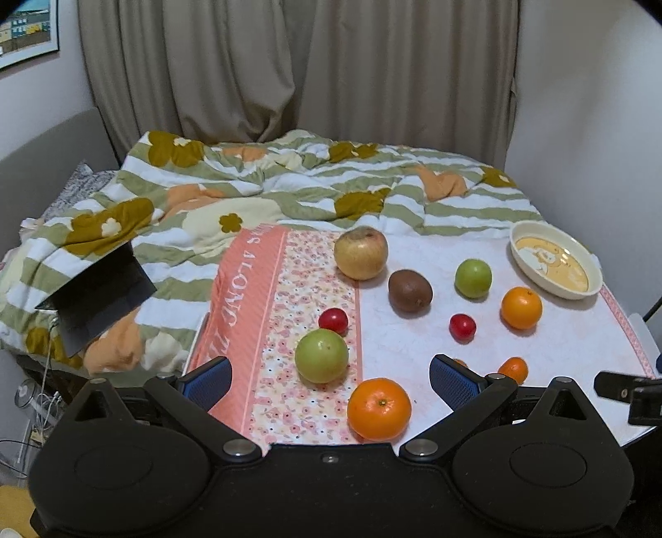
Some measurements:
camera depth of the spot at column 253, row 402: 11.4 in
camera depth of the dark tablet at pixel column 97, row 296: 25.0 in
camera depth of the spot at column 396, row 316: 14.8 in
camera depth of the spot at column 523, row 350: 13.1 in
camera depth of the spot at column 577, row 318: 14.4 in
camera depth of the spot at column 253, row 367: 12.6 in
